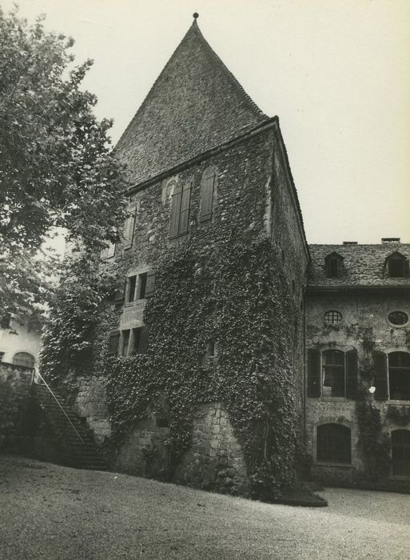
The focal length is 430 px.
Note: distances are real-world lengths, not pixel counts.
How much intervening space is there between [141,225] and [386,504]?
456 inches

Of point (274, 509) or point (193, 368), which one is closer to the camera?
point (274, 509)

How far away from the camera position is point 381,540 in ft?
23.3

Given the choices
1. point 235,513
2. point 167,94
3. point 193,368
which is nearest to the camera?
point 235,513

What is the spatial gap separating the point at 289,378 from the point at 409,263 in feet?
29.8

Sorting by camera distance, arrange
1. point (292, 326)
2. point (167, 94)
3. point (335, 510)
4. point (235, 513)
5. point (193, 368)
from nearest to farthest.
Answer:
point (235, 513) → point (335, 510) → point (193, 368) → point (292, 326) → point (167, 94)

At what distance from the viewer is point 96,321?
15406mm

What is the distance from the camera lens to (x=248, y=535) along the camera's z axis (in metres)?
6.48

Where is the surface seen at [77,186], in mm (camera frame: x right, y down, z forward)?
(-3147, -2291, 10625)

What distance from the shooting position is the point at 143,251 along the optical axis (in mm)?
15117

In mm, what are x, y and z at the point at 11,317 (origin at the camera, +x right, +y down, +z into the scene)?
(-4133, 794, 9227)

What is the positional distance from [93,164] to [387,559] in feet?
32.2

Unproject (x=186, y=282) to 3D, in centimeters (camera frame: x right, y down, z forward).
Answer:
(-55, 6, 1301)

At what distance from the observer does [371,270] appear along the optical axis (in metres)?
18.6

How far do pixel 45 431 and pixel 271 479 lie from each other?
6.75 metres

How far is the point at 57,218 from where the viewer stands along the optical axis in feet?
34.7

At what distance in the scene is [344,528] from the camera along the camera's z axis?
25.5 feet

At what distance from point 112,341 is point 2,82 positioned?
8.52 meters

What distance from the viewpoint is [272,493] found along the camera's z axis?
32.1ft

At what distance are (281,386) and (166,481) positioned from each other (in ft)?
12.6

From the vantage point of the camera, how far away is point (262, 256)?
1166cm

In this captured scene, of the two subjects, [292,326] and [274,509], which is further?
[292,326]

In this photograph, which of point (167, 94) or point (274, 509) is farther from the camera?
point (167, 94)
